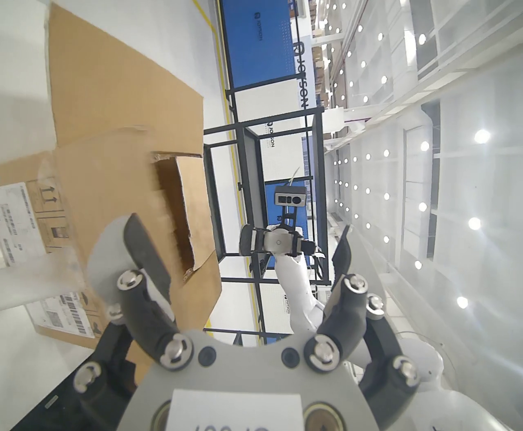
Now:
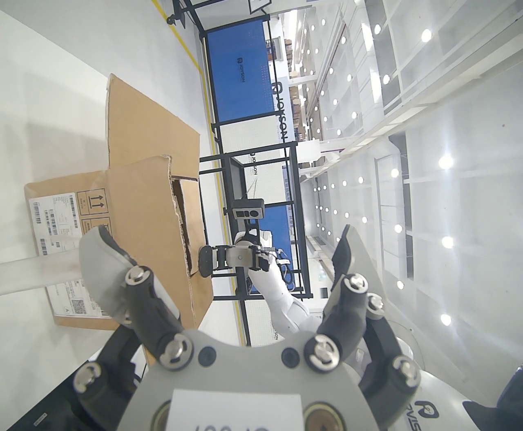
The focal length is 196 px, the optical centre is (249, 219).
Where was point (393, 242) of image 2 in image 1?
[416, 221]
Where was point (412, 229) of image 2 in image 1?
[438, 208]
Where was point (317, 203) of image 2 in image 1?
[337, 177]
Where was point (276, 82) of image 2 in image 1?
[298, 42]
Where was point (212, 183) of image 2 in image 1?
[226, 156]
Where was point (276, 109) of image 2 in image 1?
[297, 72]
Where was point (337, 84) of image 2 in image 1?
[366, 44]
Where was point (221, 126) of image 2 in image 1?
[236, 93]
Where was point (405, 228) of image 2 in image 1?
[431, 206]
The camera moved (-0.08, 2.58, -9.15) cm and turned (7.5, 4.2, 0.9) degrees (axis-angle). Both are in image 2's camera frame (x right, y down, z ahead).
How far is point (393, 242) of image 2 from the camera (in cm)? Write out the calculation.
Same point in image 1: (416, 221)
Lens distortion: too large to triangulate
Depth ≈ 473.7 cm
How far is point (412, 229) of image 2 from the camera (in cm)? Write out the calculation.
Same point in image 1: (438, 208)
Lens distortion: too large to triangulate
Depth ≈ 407.0 cm
